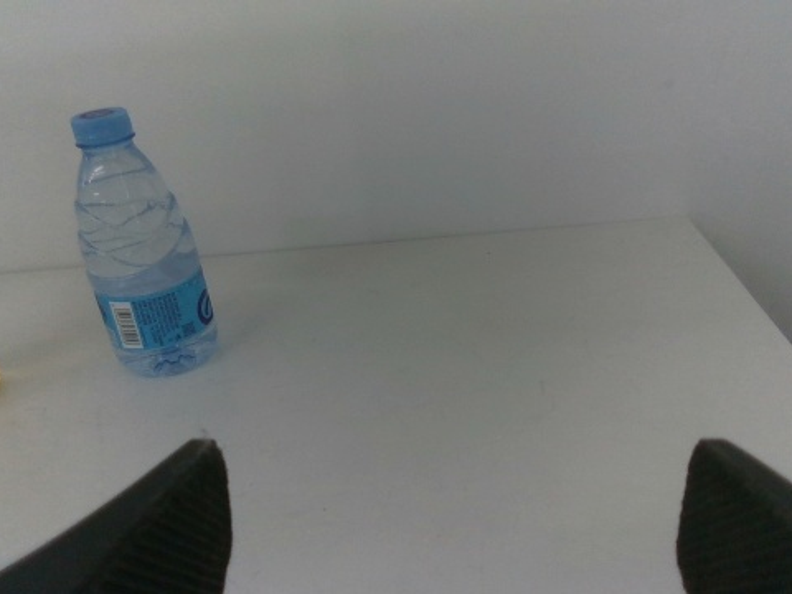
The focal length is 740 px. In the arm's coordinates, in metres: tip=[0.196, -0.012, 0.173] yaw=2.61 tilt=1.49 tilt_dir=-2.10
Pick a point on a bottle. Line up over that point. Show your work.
Bottle: pixel (136, 233)
Spot straight below the gripper: below the image
Gap right in the image ≈ -0.177 m
Gap up in the image ≈ 0.318 m
Image right, in the arm's axes = (cos(yaw), sin(yaw)) = (cos(2.61), sin(2.61)) = (-0.862, 0.507)
Image up, in the arm's axes = (-sin(yaw), cos(yaw)) = (-0.507, -0.862)
Move = gap right · image right + gap up · image up = -0.177 · (-0.862, 0.507) + 0.318 · (-0.507, -0.862) = (-0.009, -0.364) m
Goal = tip + move = (0.196, -0.012) + (-0.009, -0.364) = (0.187, -0.376) m
Length of the move = √((-0.009)² + (-0.364)²) = 0.364 m
Already lined up (within 0.02 m)? 0.364 ≥ 0.02, so no
